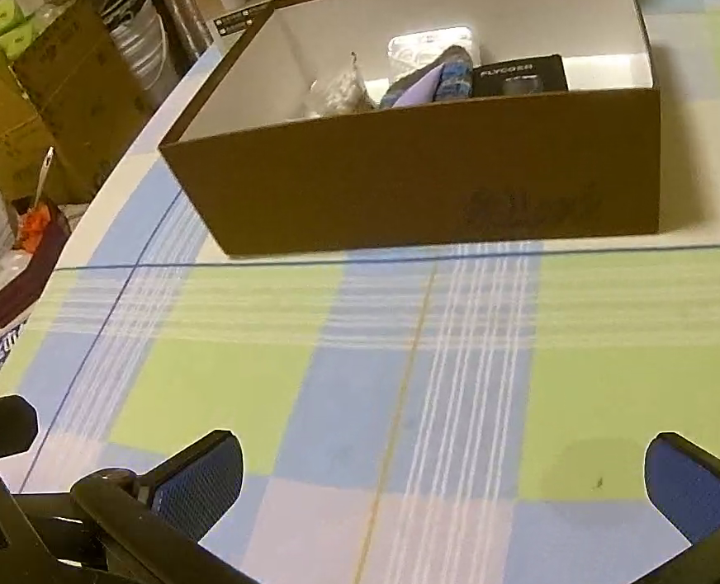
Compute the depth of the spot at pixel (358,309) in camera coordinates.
Somewhere near 16.7 inches.
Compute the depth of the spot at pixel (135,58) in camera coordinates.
Somewhere near 59.3 inches.
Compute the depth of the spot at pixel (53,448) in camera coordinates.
Somewhere near 17.0 inches.
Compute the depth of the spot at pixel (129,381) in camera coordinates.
Somewhere near 17.8 inches.
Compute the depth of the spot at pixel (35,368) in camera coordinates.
Somewhere near 19.9 inches.
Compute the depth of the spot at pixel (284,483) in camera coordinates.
Somewhere near 13.9 inches.
